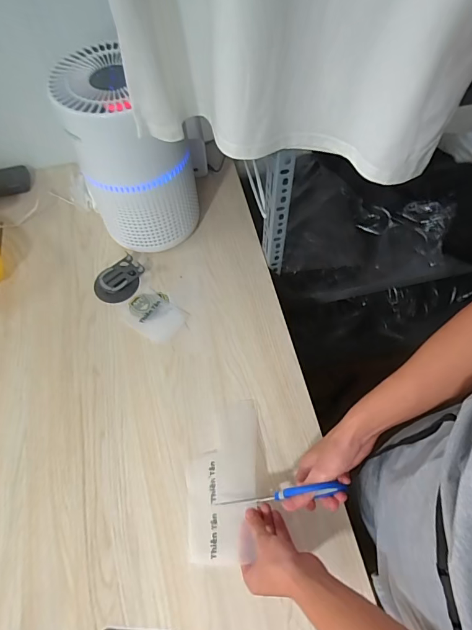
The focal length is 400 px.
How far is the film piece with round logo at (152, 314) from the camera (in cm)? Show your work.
Edges: (133, 297), (174, 335)
Physical size ≈ 10.3 cm
Size in the image = √((174 - 133)² + (335 - 297)²) = 56 px
Distance = focal length · physical size / size in the image = 400 · 10.3 / 56 = 73.6 cm
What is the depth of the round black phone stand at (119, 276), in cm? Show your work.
Edges: (97, 297), (143, 266)
Physical size ≈ 10.8 cm
Size in the image = √((143 - 97)² + (297 - 266)²) = 55 px
Distance = focal length · physical size / size in the image = 400 · 10.8 / 55 = 78.5 cm
